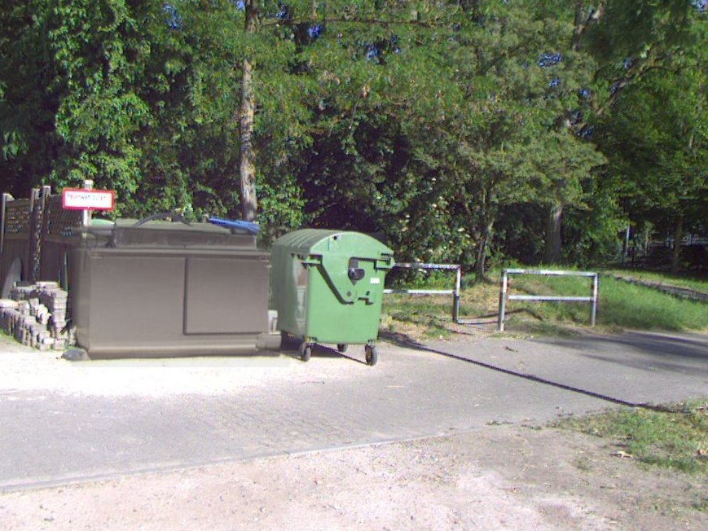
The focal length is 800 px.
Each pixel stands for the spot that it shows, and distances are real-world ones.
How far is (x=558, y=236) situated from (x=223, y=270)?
61.6ft

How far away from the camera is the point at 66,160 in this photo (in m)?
12.8

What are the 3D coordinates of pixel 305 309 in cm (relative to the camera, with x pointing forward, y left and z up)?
(895, 56, -47)

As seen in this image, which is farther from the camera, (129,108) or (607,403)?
(129,108)

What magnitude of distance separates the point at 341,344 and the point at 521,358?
2208mm

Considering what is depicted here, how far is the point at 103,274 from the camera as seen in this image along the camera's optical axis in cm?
811

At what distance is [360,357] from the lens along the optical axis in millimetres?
9320

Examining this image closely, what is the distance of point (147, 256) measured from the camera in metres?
8.54

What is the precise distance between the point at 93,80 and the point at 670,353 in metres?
9.27

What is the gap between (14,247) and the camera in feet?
36.9

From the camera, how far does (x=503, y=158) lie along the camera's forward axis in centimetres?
1613

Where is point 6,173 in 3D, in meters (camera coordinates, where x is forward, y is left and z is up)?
(18.45, 8.45, 2.16)

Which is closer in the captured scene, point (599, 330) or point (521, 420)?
point (521, 420)

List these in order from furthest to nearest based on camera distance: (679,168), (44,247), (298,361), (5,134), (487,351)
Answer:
(679,168) → (5,134) → (487,351) → (44,247) → (298,361)

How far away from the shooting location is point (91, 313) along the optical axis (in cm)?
787

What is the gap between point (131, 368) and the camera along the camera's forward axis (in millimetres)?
7621

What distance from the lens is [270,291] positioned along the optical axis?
11423 millimetres

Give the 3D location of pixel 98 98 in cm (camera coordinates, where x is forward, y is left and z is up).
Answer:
(1206, 397, 251)

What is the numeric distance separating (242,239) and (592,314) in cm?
790

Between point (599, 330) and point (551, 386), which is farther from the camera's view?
point (599, 330)

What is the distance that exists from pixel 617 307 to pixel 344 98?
21.5 ft

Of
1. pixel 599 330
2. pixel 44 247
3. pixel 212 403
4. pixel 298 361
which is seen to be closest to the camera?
pixel 212 403

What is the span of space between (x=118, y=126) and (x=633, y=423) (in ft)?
28.9
